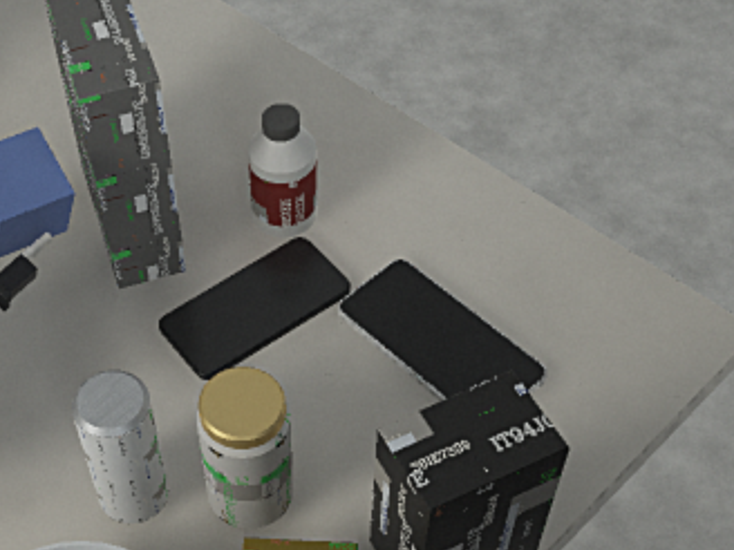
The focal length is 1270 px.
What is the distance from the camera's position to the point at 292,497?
0.932m

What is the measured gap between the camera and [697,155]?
2.152 meters

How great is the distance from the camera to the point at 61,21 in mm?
926

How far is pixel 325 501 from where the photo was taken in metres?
0.938

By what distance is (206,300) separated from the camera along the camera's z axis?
3.404ft

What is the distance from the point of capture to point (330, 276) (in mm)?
1056

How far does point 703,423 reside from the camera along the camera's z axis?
184.5 cm
